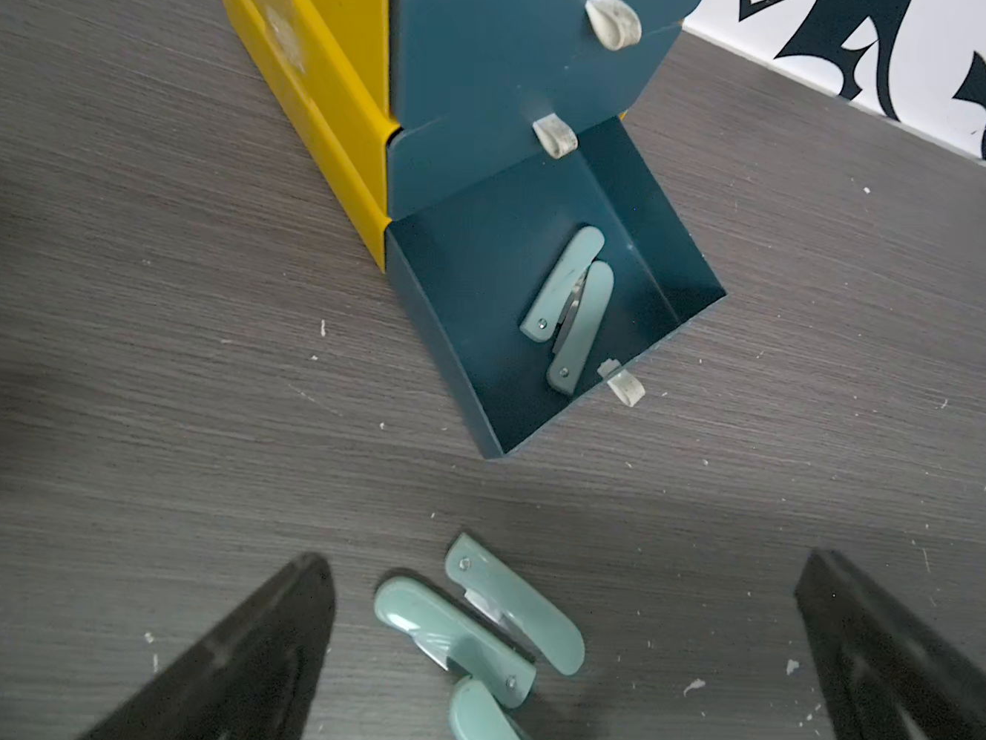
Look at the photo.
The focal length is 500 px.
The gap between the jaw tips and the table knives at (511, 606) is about 22.0 cm.
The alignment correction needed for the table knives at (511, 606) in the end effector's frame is 2.6 cm to the left and 18.4 cm down.
